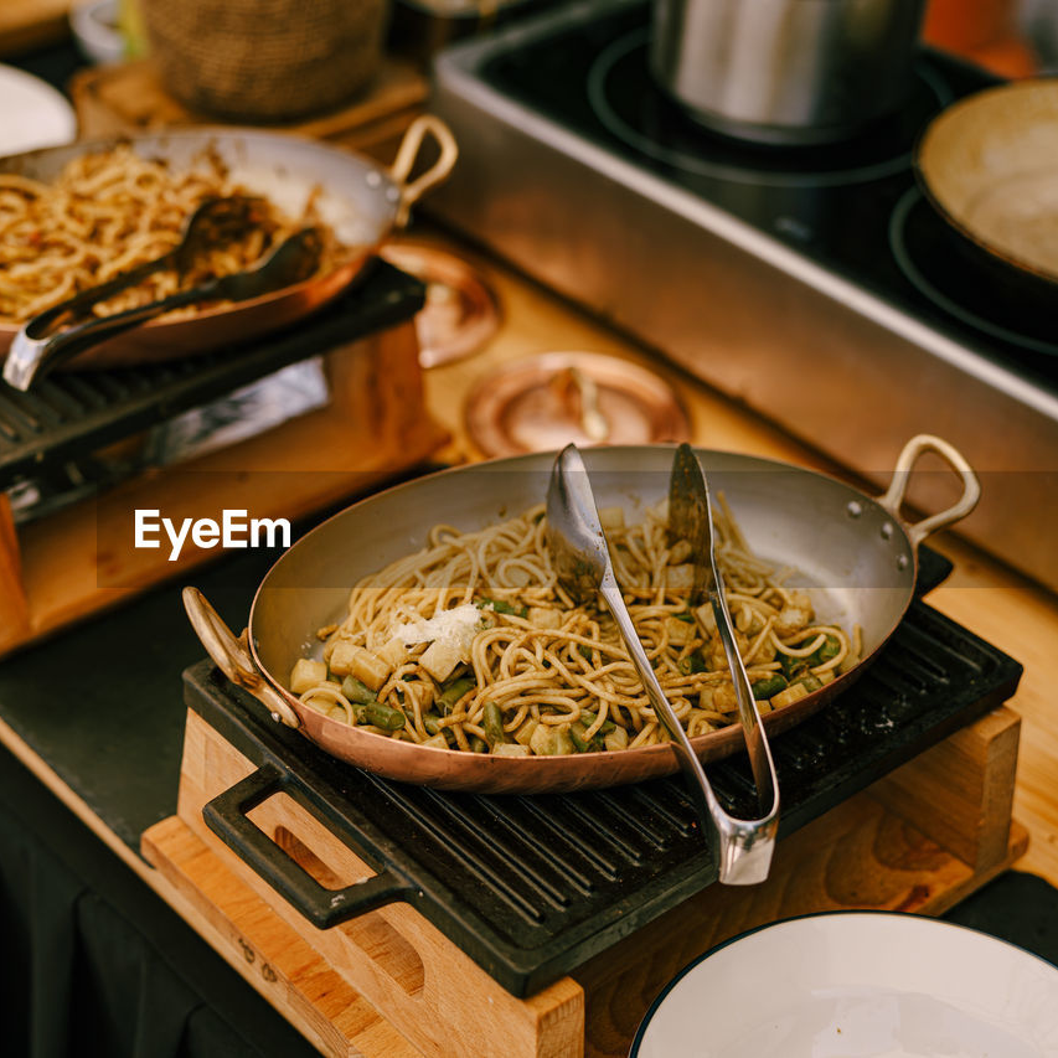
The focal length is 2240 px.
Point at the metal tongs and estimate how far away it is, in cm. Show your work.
Pixel: (600, 578)
Edge pixels: (572, 445), (769, 871)
Size in pixels = sqrt((769 - 572)**2 + (871 - 445)**2) = 469 px
True size ~ 23.4 cm
Distance from the camera = focal length * true size / size in pixels = 2240 * 23.4 / 469 = 111.8 cm
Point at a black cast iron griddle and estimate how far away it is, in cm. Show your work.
Pixel: (591, 837)
Edge pixels: (267, 876), (1016, 685)
Size in pixels = sqrt((1016 - 267)**2 + (876 - 685)**2) = 773 px
True size ~ 36.2 cm
Distance from the camera = focal length * true size / size in pixels = 2240 * 36.2 / 773 = 104.9 cm
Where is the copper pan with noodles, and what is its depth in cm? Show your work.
Pixel: (489, 493)
Edge pixels: (210, 651), (971, 505)
Size in pixels = sqrt((971 - 210)**2 + (651 - 505)**2) = 775 px
True size ~ 40.4 cm
Distance from the camera = focal length * true size / size in pixels = 2240 * 40.4 / 775 = 116.8 cm
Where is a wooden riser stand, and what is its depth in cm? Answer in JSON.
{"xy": [78, 545], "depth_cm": 136.7}
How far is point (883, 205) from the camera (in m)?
1.484
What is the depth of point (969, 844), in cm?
117.1
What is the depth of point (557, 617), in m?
1.122
